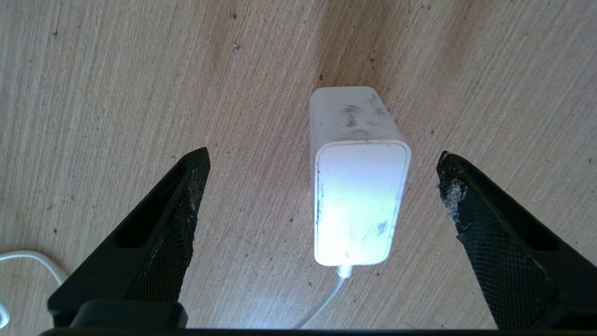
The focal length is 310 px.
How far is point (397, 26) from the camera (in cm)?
12.8
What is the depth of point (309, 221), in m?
0.157
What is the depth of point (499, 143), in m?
0.146
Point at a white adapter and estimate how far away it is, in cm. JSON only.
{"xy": [359, 147], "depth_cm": 9.0}
